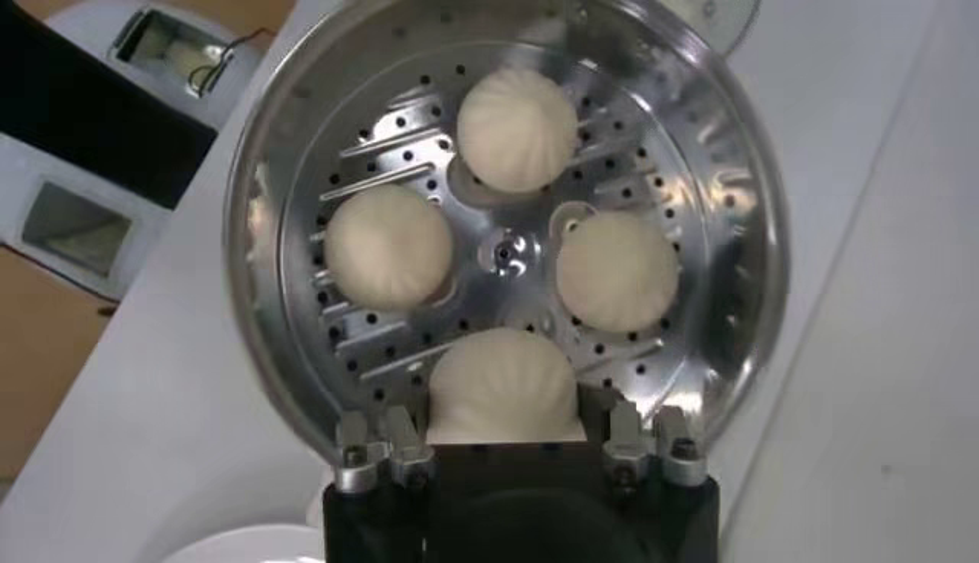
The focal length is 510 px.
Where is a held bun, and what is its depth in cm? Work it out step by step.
Position in the image: (504, 387)
Endpoints: (430, 387), (576, 383)
Apparent size = sqrt((576 - 430)**2 + (387 - 383)**2) = 146 px
Real size ~ 6.9 cm
Depth = focal length * real size / apparent size = 510 * 6.9 / 146 = 24.1 cm
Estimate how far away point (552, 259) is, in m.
0.327
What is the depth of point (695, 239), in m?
0.319
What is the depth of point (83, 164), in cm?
82.4
